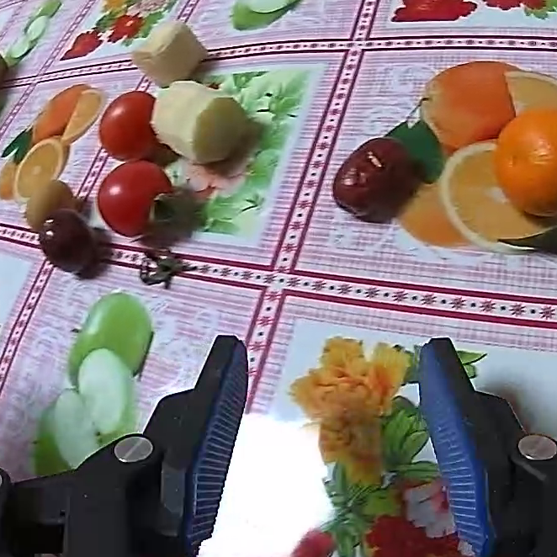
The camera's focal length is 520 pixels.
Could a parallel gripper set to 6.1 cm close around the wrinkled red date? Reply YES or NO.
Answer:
YES
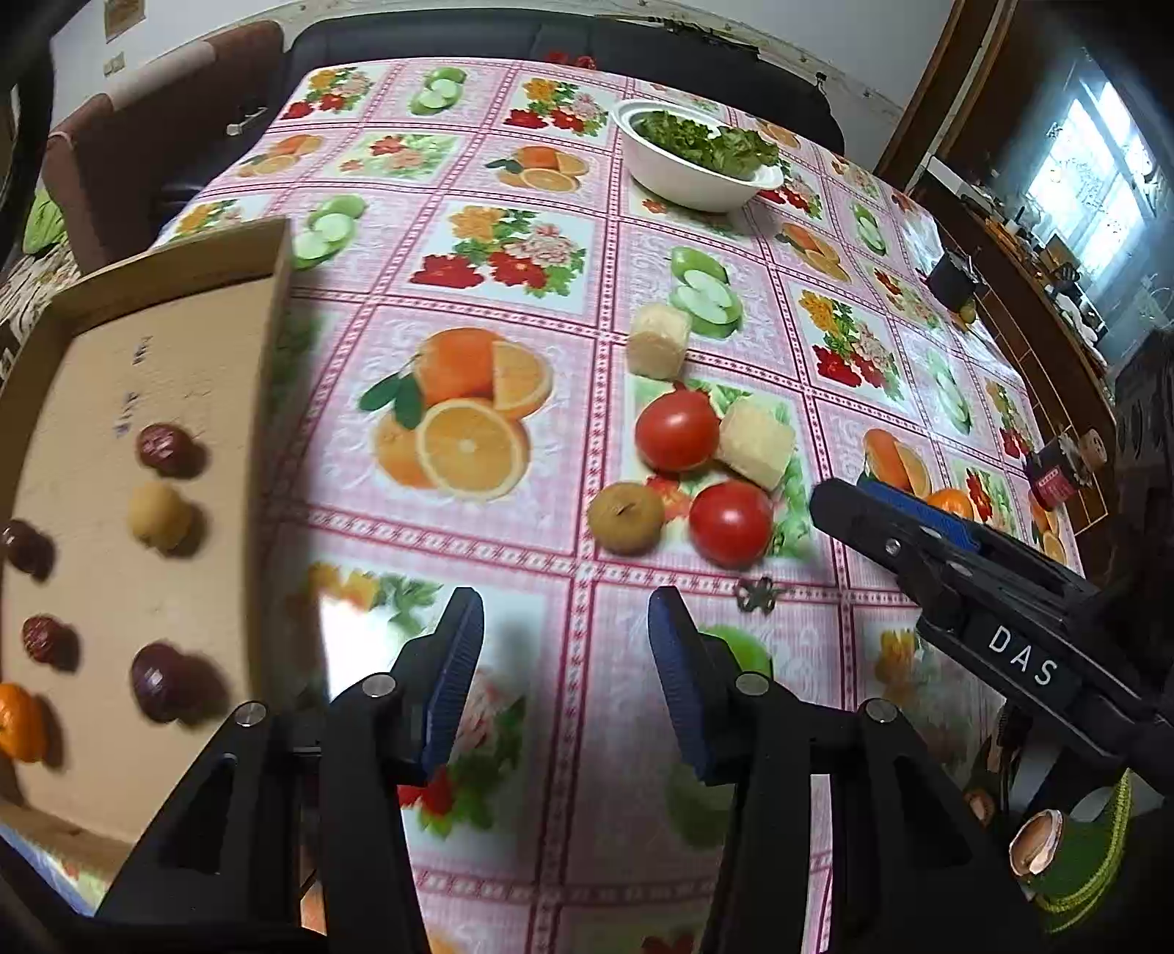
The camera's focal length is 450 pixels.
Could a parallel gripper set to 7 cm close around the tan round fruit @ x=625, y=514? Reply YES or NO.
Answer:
YES
